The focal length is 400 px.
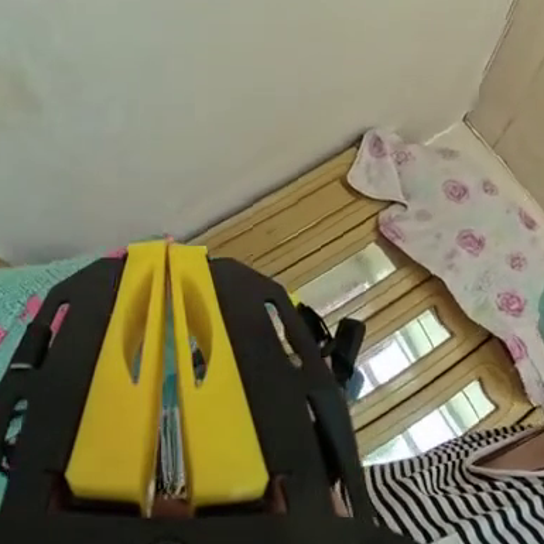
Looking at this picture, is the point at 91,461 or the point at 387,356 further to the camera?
the point at 387,356

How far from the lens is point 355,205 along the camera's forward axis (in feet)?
5.271

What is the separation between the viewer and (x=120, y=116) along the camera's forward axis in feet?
2.856

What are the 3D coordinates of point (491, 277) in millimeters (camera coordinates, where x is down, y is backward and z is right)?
(26, -1460, 852)

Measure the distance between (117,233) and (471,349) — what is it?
53.94 inches

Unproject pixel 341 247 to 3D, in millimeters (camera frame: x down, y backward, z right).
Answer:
(-92, -1571, 274)

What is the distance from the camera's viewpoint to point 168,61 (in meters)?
0.825

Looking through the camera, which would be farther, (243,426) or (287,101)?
(287,101)

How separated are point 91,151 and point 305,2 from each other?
27.36 inches

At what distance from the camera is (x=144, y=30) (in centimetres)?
71.6

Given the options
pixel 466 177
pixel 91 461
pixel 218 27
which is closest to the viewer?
pixel 91 461

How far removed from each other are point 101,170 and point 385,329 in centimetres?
114.7

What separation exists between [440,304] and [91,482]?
160.9cm

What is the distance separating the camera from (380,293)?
1.545 meters

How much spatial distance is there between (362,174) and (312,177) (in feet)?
0.672

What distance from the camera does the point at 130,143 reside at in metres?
0.970

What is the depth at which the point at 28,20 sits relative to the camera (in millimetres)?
536

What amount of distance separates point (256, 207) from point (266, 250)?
188mm

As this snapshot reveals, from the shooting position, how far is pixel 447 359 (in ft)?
4.754

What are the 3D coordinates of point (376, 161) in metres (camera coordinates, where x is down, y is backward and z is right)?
(-0.453, -1.648, 0.454)

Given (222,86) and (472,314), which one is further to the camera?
(472,314)

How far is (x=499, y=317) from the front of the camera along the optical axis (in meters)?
1.375

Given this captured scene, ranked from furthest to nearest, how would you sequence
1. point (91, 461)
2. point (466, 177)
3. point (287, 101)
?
1. point (466, 177)
2. point (287, 101)
3. point (91, 461)
